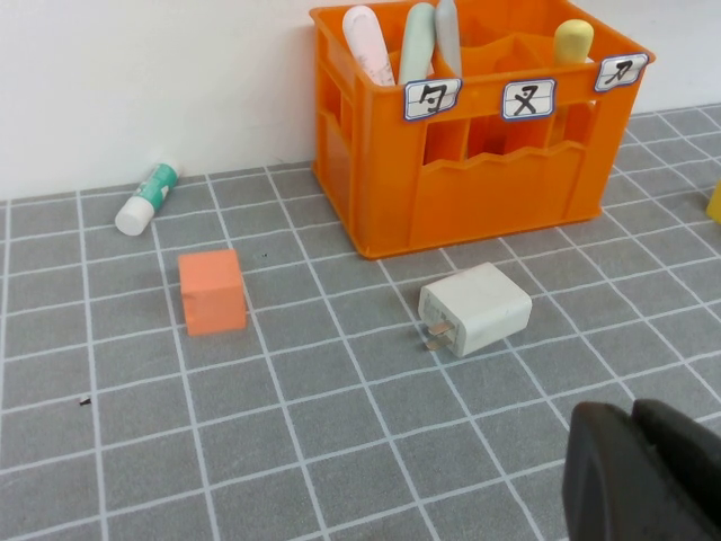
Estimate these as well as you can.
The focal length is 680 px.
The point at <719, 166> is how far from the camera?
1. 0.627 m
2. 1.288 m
1
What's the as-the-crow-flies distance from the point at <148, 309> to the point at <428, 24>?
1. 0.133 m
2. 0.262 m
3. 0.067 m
2
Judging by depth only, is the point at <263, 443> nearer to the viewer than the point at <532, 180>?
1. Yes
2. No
1
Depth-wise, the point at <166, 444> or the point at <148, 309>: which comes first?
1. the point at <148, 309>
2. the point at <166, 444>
2
